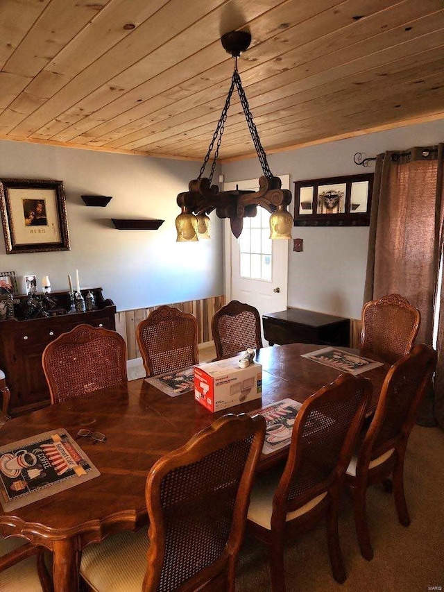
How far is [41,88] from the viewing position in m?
2.10

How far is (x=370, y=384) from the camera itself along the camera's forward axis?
1.47m

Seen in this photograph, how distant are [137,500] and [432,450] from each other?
2344 mm

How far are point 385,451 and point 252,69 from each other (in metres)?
1.97

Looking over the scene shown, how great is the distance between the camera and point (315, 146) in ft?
12.1

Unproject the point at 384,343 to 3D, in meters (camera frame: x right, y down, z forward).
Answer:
(1.15, 0.33, 2.70)

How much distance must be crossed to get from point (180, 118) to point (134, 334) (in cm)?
239

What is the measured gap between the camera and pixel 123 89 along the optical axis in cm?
213

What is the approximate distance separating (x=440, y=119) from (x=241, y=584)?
10.5ft

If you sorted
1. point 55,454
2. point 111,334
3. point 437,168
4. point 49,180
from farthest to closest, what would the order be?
point 49,180 > point 437,168 > point 111,334 > point 55,454

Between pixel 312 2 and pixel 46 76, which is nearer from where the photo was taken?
pixel 312 2

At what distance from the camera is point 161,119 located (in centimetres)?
277

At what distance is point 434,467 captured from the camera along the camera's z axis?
2508mm

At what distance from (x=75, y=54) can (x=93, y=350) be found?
4.80ft

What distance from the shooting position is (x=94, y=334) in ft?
7.10

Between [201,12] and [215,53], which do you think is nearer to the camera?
[201,12]

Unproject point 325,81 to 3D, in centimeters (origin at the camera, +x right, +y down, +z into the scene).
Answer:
(56, -116, 206)

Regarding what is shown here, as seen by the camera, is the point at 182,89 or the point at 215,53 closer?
the point at 215,53

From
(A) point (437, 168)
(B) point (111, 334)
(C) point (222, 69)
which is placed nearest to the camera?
(C) point (222, 69)

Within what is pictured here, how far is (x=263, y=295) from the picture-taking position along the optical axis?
450 cm

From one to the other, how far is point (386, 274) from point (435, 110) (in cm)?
125

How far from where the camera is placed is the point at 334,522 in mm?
1721

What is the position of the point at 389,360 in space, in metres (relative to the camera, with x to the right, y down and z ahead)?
(1.15, 0.44, 2.60)
